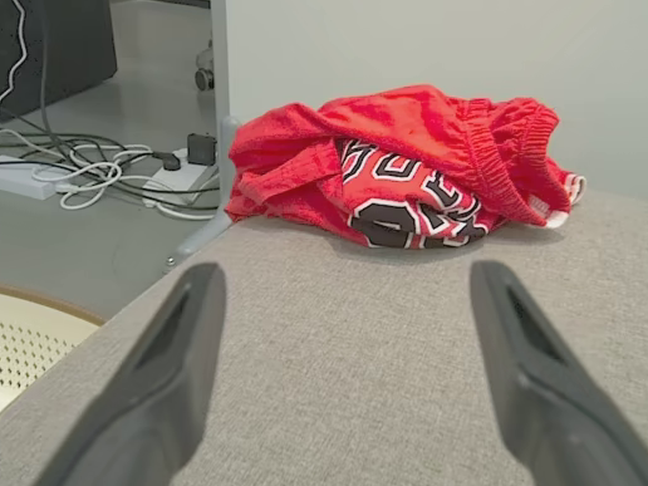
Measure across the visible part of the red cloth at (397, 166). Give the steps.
True size ≈ 23.0 cm
Edge pixels: (235, 166), (558, 166)
Size in the image = 558 - 235 = 323 px
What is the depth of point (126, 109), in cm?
176.2
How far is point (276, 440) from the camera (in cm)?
26.4
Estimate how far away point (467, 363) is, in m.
0.30
